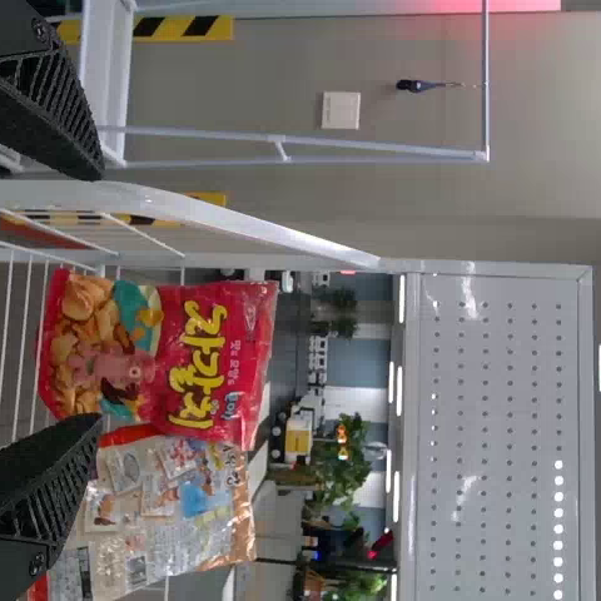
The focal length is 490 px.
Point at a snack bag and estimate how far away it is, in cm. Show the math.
Position in the image: (173, 357)
Opposite edges: (42, 339), (266, 367)
Size in the image = sqrt((266 - 42)**2 + (367 - 339)**2) = 226 px
Physical size ~ 21.3 cm
Distance = focal length * physical size / size in the image = 490 * 21.3 / 226 = 46.2 cm
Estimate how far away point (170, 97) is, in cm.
166.6
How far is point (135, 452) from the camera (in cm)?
47.5
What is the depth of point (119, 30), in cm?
152.4
